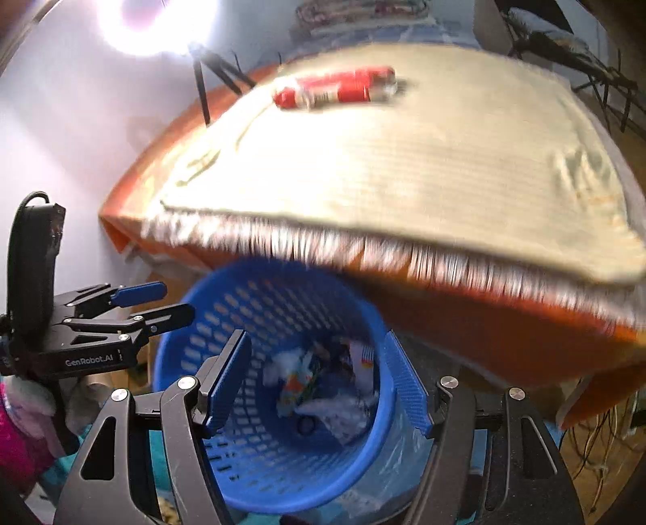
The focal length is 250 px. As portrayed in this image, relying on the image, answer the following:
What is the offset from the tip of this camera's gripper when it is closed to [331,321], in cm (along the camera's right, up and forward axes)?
(1.8, -3.7, 21.1)

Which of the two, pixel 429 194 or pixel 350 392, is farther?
pixel 350 392

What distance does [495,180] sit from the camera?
0.441 feet

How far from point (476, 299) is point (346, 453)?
0.25 m

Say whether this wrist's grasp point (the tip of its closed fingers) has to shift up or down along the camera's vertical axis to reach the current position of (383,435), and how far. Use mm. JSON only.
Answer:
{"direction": "down", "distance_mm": 71}

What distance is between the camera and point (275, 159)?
220 mm

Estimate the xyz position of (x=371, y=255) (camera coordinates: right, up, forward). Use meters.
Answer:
(0.031, 0.007, 0.144)

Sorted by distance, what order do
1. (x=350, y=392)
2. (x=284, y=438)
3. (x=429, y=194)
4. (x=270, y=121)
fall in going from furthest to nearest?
(x=350, y=392)
(x=284, y=438)
(x=270, y=121)
(x=429, y=194)

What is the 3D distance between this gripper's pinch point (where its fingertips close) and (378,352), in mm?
57

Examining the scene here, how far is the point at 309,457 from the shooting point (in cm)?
26.9

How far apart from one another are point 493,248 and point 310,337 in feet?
1.11

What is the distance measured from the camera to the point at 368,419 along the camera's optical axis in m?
0.33

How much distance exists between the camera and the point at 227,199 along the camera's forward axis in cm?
21.4

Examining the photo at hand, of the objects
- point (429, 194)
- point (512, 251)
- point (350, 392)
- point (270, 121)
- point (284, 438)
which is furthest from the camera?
point (350, 392)

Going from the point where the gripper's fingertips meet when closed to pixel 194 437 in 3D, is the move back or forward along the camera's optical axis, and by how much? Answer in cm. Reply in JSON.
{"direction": "back", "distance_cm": 8.0}

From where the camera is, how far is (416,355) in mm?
88

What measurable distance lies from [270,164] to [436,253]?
16.7 cm

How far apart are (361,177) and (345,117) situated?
3.97 inches

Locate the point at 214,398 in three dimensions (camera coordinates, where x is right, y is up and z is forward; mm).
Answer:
(-33, -42, 67)

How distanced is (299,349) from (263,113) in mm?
377

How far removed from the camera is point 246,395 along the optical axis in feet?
1.10

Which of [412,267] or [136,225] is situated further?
[136,225]

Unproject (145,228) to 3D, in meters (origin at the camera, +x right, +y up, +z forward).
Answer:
(-0.241, 0.055, 0.284)

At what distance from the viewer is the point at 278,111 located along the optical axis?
281 millimetres

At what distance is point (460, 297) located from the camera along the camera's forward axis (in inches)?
4.87

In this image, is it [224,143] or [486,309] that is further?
[224,143]

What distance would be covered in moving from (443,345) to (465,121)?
0.23m
